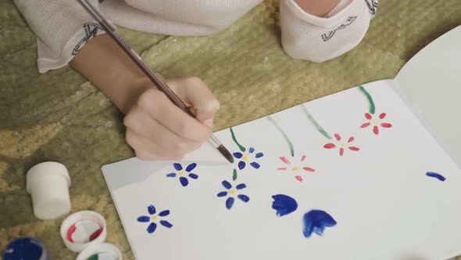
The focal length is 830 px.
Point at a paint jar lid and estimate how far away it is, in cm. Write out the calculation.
Pixel: (83, 230)
Endpoints: (62, 237), (105, 222)
Size in pixels = sqrt((105 - 62)^2 + (237 - 222)^2) = 46 px
Actual size: about 3.2 cm
Depth = focal length * actual size / size in pixels = 830 * 3.2 / 46 = 57.7 cm
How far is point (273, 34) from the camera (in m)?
0.725
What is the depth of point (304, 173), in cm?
61.6
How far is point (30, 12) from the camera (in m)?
0.666
